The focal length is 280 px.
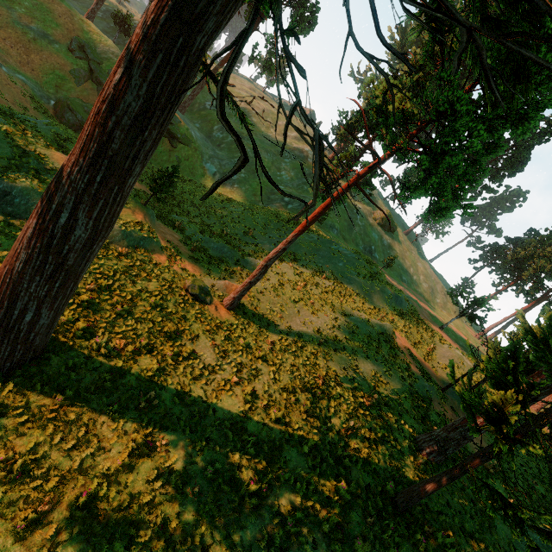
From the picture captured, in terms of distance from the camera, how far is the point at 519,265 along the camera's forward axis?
61.5 meters

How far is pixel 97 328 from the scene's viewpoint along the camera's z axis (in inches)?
448

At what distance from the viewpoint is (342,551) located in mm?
7875

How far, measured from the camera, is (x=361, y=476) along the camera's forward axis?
10.3 m

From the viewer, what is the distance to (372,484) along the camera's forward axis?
1030 centimetres

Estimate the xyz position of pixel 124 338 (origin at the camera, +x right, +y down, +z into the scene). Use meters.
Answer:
(-6.43, 2.66, 11.72)

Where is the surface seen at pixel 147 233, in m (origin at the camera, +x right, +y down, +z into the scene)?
(-7.73, -2.56, 16.55)

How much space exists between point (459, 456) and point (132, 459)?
1601 cm

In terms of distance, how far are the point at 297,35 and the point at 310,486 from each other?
41.4 feet

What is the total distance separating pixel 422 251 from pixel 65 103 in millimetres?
72292

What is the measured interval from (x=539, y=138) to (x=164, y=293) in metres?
83.0

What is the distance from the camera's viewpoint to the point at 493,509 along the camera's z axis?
791cm

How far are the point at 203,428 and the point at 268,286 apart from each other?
12.1 metres

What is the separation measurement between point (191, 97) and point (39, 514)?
49.4m

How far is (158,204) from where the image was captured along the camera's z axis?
2812 centimetres

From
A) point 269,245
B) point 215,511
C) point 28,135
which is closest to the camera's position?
point 215,511

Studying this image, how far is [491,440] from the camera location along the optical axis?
66.2 ft

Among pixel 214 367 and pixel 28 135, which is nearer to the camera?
pixel 214 367

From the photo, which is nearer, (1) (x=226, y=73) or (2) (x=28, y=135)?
(1) (x=226, y=73)

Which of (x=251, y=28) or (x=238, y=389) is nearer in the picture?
(x=251, y=28)

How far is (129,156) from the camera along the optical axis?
6.24 m

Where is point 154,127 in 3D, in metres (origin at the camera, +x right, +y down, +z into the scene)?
(-2.69, -3.30, 6.12)

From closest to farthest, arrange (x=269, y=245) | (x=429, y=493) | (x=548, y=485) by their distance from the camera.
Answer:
(x=429, y=493) → (x=548, y=485) → (x=269, y=245)
